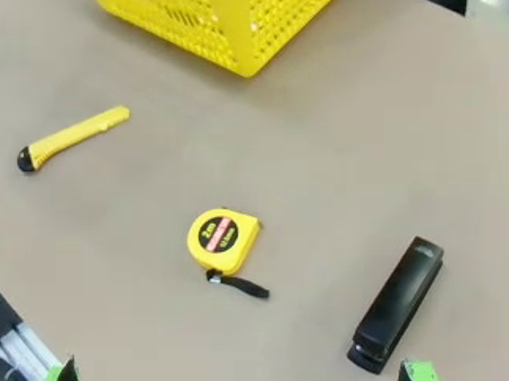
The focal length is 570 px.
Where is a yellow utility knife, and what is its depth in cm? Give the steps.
Position in the image: (46, 148)
Edges: (18, 166), (120, 107)
Apparent size = sqrt((120 - 18)**2 + (166 - 107)**2) = 118 px
Real size ~ 13.9 cm
Distance = focal length * real size / apparent size = 570 * 13.9 / 118 = 67.1 cm
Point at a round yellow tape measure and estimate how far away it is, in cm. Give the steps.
Position in the image: (221, 238)
Edges: (221, 208), (230, 285)
Apparent size = sqrt((230 - 221)**2 + (285 - 208)**2) = 78 px
Real size ~ 7.3 cm
Distance = focal length * real size / apparent size = 570 * 7.3 / 78 = 53.3 cm
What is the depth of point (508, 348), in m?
0.443
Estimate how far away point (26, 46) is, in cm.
77.5
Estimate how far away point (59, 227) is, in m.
0.598
